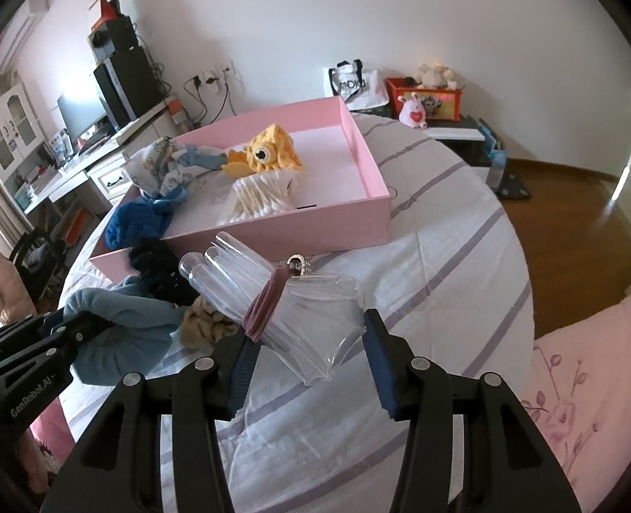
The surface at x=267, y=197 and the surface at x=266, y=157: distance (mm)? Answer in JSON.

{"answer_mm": 53}

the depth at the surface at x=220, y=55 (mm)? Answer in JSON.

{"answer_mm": 894}

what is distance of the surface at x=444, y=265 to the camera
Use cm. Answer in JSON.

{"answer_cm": 16.7}

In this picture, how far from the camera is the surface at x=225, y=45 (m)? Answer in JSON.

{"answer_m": 0.851}

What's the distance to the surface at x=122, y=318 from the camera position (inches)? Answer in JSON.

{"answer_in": 4.9}

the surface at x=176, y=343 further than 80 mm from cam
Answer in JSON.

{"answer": true}

